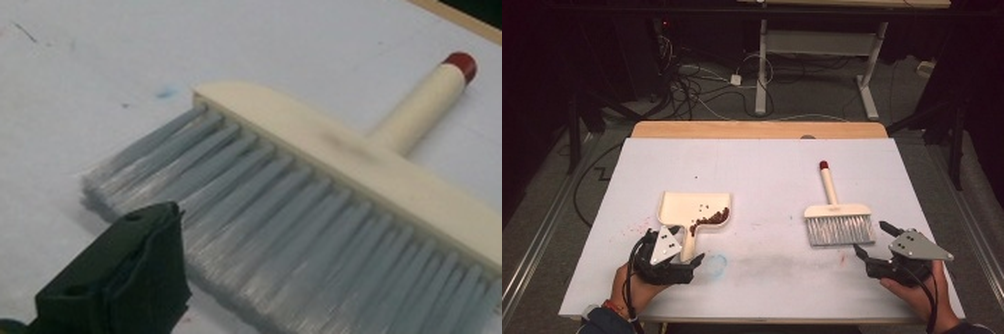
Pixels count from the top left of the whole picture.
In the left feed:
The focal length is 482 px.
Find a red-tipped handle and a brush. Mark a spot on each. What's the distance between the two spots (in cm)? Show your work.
Red-tipped handle: pixel (430, 94), depth ~ 26.7 cm
Brush: pixel (335, 206), depth ~ 18.7 cm
Gap across the image ~ 8.6 cm
Depth gap = 26.7 - 18.7 = 8.0 cm
Distance = sqrt(gap across the image**2 + depth gap**2) = sqrt(8.6**2 + 8.0**2) = 11.7 cm
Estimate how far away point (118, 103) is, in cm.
23.2
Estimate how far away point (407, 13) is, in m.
0.397
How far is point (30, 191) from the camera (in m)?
0.183
